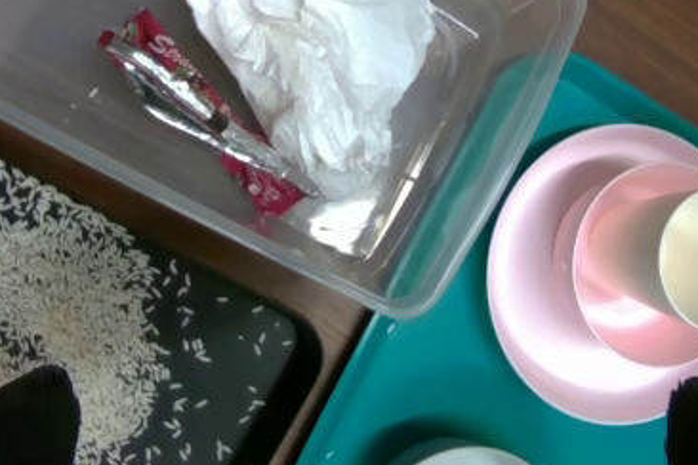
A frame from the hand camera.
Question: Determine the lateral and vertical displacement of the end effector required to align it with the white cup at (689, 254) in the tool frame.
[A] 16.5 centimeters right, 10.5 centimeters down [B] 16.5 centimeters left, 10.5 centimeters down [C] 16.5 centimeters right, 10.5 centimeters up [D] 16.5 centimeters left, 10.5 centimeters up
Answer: A

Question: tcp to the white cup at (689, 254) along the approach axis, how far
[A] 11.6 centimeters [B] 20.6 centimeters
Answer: B

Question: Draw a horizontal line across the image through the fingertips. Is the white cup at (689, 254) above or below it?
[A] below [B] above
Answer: B

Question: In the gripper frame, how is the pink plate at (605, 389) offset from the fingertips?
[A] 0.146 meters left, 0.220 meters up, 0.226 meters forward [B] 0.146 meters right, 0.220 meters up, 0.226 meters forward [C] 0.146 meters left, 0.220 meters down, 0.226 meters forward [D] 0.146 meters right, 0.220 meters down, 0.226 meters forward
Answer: D

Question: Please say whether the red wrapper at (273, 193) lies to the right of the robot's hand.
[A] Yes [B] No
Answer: B

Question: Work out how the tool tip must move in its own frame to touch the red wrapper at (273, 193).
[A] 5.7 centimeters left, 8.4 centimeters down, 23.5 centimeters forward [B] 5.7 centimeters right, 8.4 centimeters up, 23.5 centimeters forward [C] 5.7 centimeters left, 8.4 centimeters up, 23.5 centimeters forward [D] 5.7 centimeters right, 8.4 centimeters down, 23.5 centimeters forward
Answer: A

